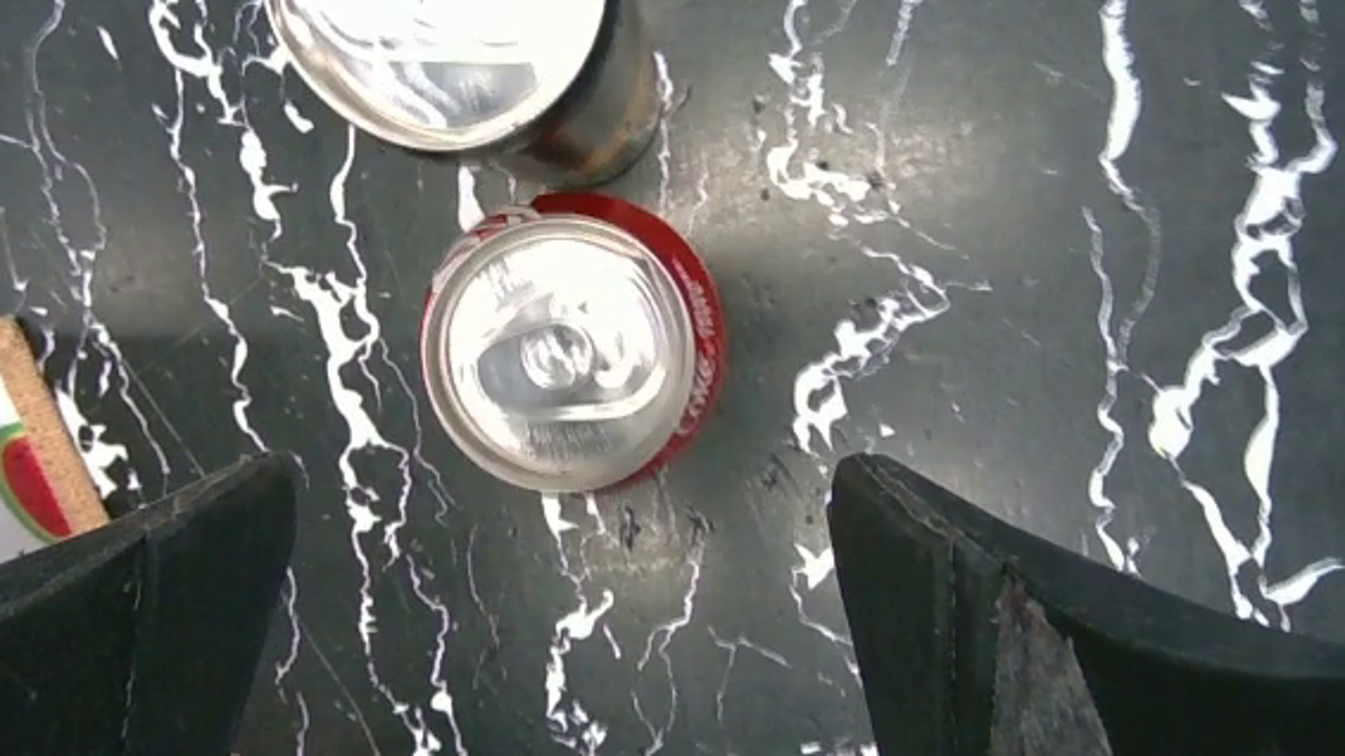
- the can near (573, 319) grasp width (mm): 61
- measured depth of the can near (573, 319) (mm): 182
